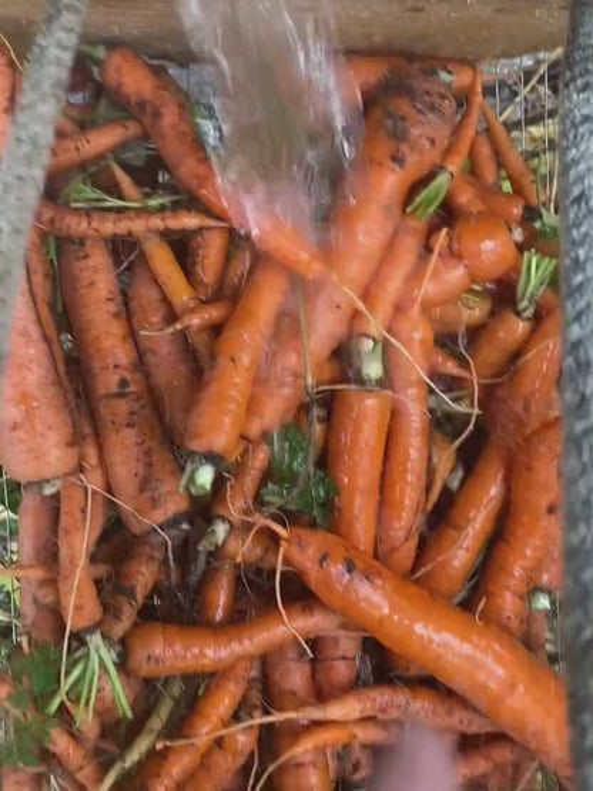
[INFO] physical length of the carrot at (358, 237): 20 cm
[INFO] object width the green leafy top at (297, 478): 3 cm
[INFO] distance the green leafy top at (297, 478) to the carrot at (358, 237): 13 cm
